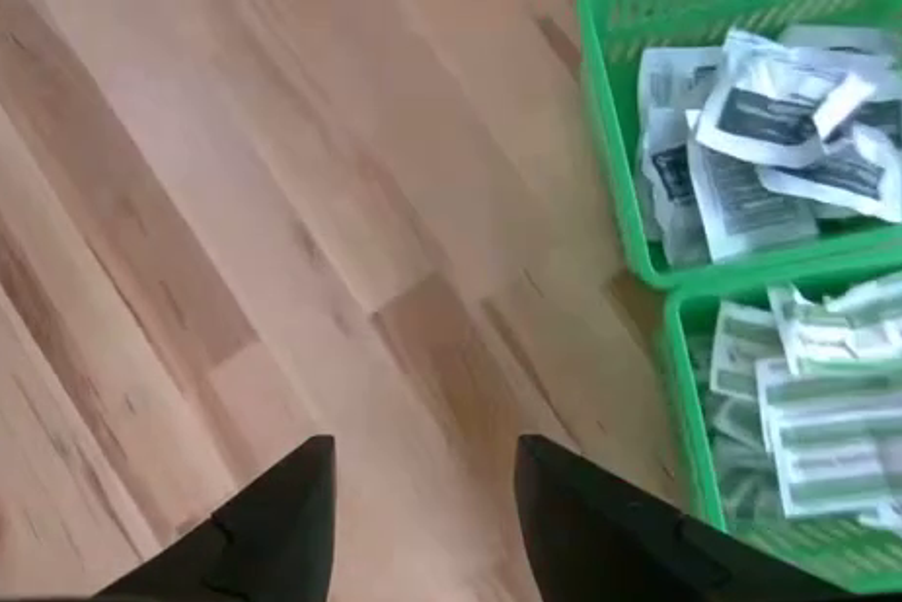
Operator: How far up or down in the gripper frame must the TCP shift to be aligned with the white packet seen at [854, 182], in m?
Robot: 0.033 up
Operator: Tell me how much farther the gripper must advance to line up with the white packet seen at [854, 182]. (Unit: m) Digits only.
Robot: 0.137
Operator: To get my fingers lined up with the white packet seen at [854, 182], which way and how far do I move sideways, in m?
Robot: 0.163 right
